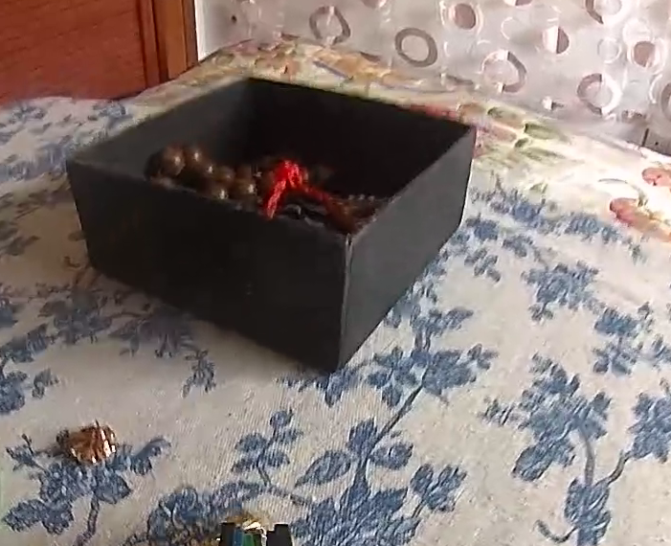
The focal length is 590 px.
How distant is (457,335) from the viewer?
0.230 meters

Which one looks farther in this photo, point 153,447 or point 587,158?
point 587,158

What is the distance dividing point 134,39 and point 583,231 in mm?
1254

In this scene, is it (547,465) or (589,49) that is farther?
(589,49)

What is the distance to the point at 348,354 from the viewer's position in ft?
0.672

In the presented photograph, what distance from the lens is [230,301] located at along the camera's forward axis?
21.2 centimetres

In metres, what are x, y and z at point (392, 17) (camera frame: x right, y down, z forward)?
(0.229, -0.937, 2.008)

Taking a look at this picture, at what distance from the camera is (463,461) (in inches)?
7.08

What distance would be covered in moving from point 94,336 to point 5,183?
0.595 ft

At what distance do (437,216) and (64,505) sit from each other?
0.595 ft

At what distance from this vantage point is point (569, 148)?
1170 mm

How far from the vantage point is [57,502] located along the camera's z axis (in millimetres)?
155

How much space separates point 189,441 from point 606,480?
0.141 m

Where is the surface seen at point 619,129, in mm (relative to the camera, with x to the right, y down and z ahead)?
(1002, -544, 1876)

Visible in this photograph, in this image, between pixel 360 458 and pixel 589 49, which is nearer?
pixel 360 458

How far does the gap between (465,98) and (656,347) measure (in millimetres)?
1196

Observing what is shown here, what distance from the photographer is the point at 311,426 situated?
0.187 meters

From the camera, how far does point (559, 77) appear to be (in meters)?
1.880

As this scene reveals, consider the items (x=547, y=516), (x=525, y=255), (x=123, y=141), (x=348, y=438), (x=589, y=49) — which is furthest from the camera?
(x=589, y=49)

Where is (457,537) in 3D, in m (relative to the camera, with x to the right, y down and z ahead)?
(0.037, 0.075, 0.157)

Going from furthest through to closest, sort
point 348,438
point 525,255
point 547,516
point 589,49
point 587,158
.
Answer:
point 589,49
point 587,158
point 525,255
point 348,438
point 547,516

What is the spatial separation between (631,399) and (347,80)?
126.0 centimetres

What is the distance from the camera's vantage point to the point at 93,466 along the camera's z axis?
0.167 metres
